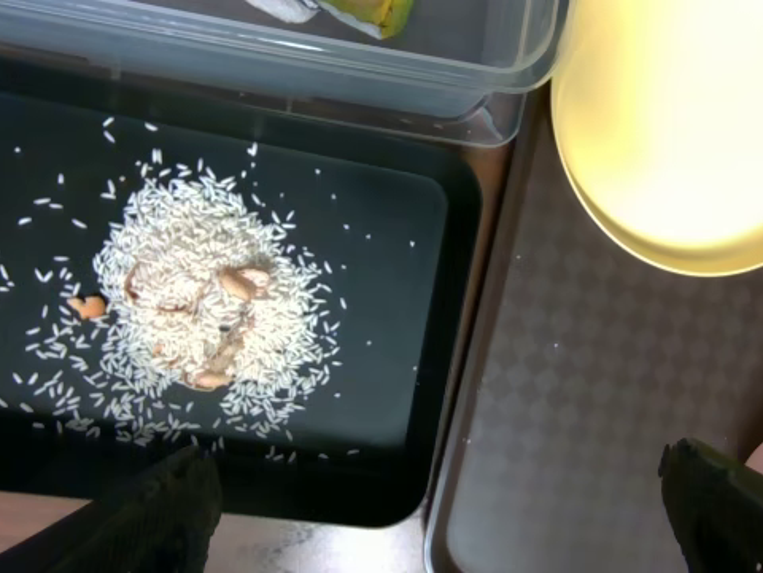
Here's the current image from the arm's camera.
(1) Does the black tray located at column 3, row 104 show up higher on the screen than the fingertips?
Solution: Yes.
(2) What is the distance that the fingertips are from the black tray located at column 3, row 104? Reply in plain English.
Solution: The black tray located at column 3, row 104 sits 28.3 cm from the gripper's fingertips.
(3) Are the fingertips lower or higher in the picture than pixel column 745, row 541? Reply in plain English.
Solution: The fingertips are higher in the picture.
